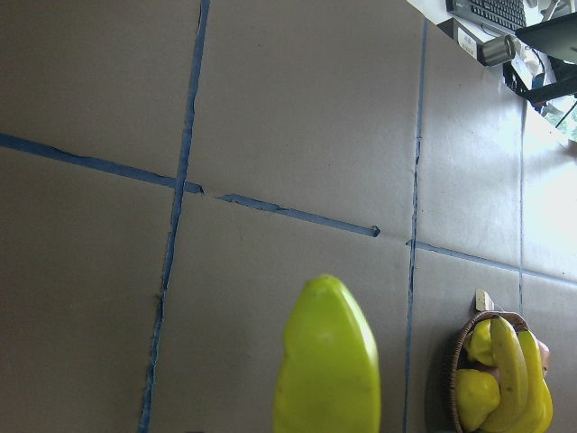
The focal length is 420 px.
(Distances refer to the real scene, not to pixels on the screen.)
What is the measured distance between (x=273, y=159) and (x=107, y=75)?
194 mm

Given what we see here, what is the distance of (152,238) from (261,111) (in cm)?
19.4

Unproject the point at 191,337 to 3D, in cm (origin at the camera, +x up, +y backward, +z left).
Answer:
(-11.6, -40.8, 9.5)

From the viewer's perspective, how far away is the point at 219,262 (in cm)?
43.4

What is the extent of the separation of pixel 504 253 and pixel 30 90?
853 mm

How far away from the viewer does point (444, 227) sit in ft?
2.354

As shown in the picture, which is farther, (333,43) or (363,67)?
(363,67)

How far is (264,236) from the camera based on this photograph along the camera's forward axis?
1.554ft

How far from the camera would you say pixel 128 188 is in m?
0.379

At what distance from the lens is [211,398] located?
0.418m

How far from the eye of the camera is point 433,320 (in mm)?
677

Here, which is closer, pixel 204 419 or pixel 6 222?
pixel 6 222

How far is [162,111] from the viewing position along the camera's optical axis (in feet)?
1.333

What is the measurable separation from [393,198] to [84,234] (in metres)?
0.435

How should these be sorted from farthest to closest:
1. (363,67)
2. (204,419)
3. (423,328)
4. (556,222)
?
(556,222) > (423,328) > (363,67) > (204,419)

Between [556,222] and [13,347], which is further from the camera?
[556,222]

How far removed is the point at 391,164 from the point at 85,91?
43.2 cm

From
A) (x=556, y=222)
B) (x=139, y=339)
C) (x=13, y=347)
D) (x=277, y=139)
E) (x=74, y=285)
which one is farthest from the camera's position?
(x=556, y=222)

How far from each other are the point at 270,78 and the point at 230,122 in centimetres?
8.4

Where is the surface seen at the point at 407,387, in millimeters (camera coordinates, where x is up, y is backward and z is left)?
(-251, -623, -177)

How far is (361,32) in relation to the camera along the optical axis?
2.011ft

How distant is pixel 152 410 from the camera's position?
0.379 metres

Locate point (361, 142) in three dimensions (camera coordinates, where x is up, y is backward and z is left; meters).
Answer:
(0.109, -0.594, -0.102)
